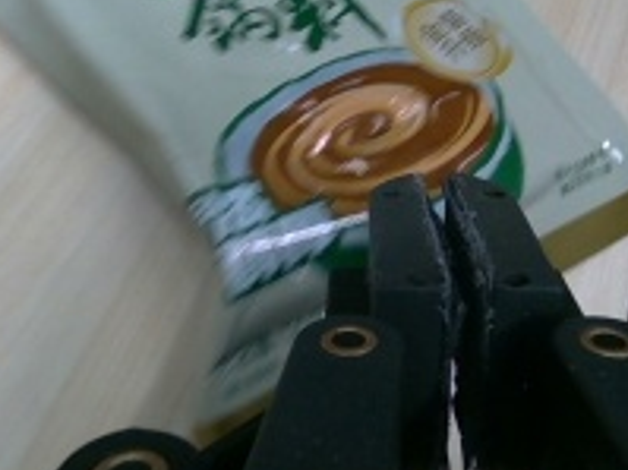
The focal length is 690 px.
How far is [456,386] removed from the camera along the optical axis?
8.3 cm

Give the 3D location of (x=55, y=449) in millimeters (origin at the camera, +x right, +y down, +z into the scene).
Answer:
(-48, 40, 136)

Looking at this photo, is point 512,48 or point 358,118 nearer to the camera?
point 358,118

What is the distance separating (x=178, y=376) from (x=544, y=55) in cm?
11.7

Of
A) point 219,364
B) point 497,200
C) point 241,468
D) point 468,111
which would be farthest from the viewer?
point 468,111

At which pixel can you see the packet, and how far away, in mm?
(339, 61), 155 mm

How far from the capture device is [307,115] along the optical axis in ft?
0.476

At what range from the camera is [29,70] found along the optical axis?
0.161 meters

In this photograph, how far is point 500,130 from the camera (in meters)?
0.151

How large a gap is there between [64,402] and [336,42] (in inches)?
3.75

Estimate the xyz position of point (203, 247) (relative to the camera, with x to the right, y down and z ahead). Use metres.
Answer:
(-0.023, 0.003, 0.151)

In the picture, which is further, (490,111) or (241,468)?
(490,111)

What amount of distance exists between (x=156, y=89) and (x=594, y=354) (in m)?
0.103

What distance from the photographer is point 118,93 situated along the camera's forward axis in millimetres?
139

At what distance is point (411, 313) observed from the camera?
7.5 cm

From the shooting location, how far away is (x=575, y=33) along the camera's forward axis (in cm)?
17.9

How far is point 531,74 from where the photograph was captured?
16.4cm

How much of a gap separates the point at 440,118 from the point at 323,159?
3.0 cm
